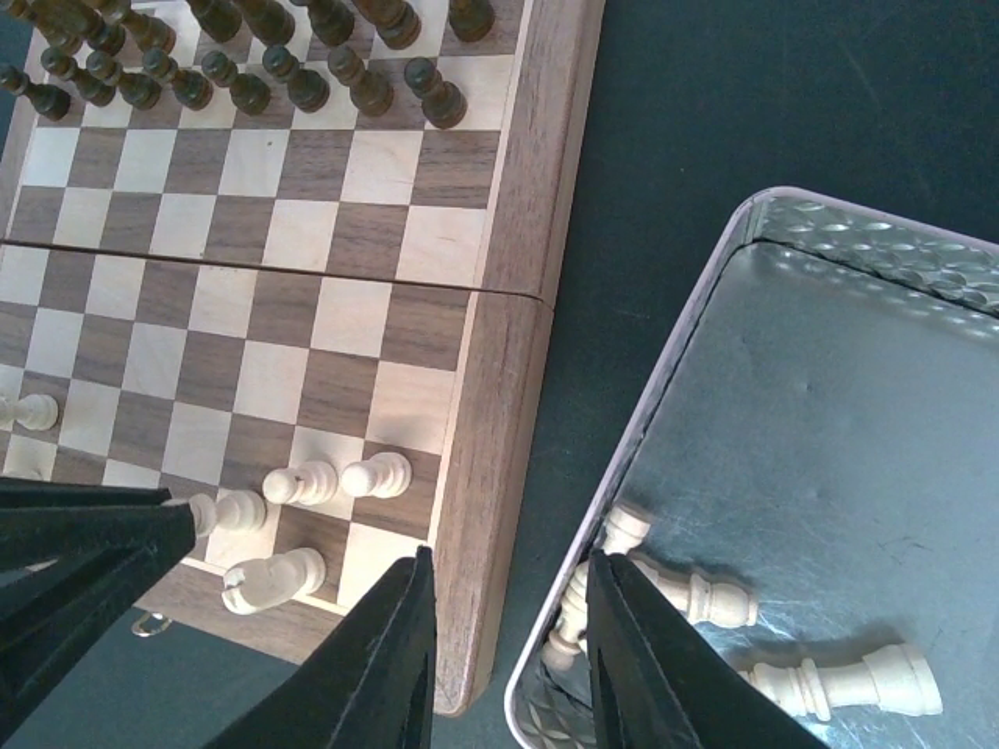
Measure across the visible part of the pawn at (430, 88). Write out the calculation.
True span ~ 2.7 cm
Edges: (410, 63), (458, 123)
Span in the image = sqrt((458 - 410)**2 + (123 - 63)**2) = 77 px
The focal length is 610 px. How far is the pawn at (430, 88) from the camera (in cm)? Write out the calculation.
Distance = focal length * true span / span in the image = 610 * 2.7 / 77 = 21.4 cm
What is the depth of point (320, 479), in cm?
21.5
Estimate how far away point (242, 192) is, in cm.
25.1
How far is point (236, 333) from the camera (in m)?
0.244
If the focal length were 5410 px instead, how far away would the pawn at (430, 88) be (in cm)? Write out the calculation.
Distance = focal length * true span / span in the image = 5410 * 2.7 / 77 = 189.7 cm
